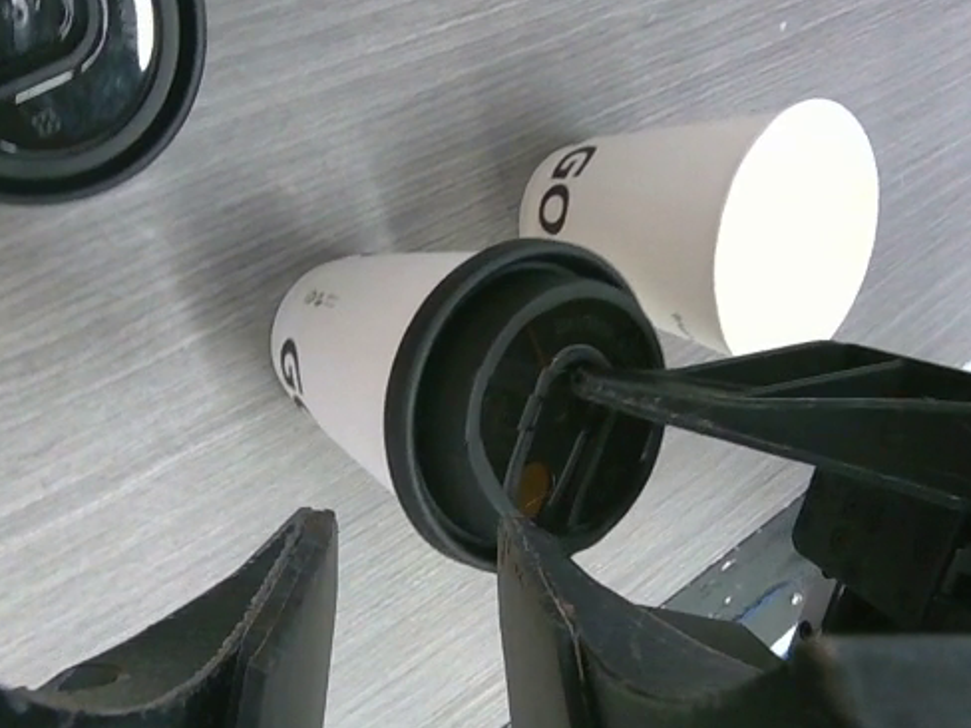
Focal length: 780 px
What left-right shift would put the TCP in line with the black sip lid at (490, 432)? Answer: Maybe 0.018 metres to the right.
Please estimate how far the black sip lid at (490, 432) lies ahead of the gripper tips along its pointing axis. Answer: Still 0.040 metres.
